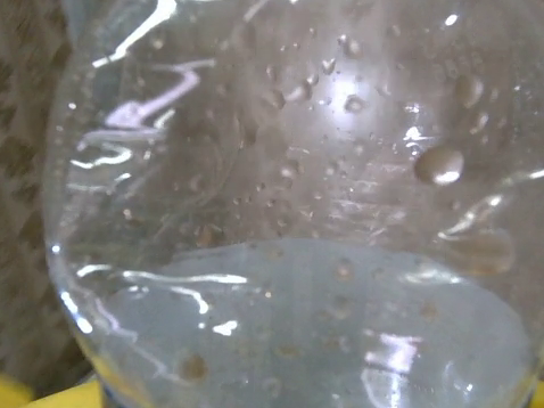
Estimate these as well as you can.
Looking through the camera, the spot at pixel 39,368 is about eighty-five centimetres away.
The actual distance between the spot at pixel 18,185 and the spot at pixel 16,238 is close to nine centimetres.
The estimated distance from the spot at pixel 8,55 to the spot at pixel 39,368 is fifty-six centimetres.
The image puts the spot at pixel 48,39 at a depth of seventy-seven centimetres.
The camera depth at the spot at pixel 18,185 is seventy-six centimetres.
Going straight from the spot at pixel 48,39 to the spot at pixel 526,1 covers seventy-three centimetres.
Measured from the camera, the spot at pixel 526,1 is forty-eight centimetres away.
